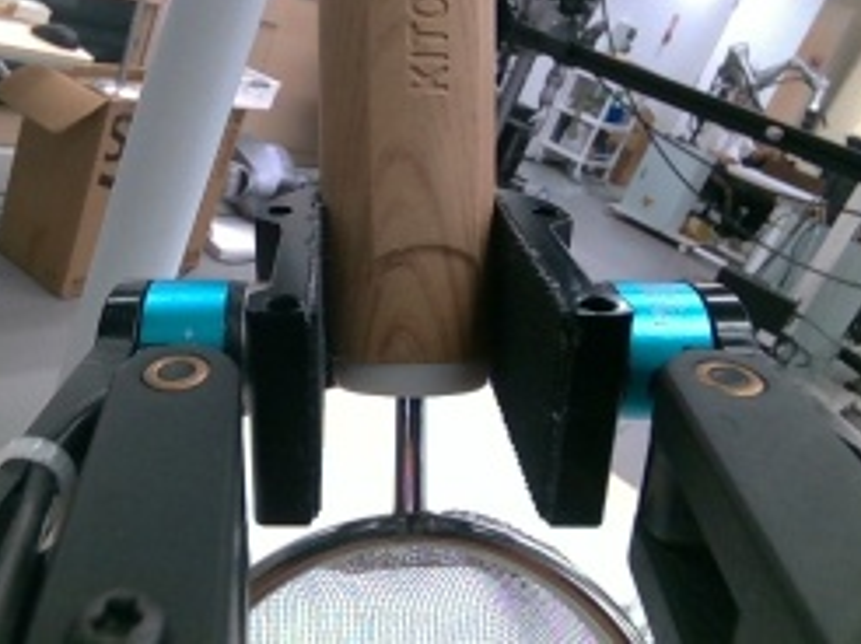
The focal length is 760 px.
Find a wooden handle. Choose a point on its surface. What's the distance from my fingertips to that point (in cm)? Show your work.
Where the fingertips would meet: pixel (397, 274), depth ≈ 11.4 cm
Wooden handle: pixel (407, 1), depth ≈ 10.1 cm
Forward = object depth - fingertip depth = 10.1 - 11.4 = -1.3 cm
Right of the fingertips ≈ 0.0 cm
Down from the fingertips ≈ -3.7 cm
Straight-line distance = √(forward² + right² + down²) = √((-1.3)² + 0.0² + (-3.7)²) = 3.9 cm
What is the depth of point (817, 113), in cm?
521.8
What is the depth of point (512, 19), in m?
1.40
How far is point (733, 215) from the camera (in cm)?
525.7
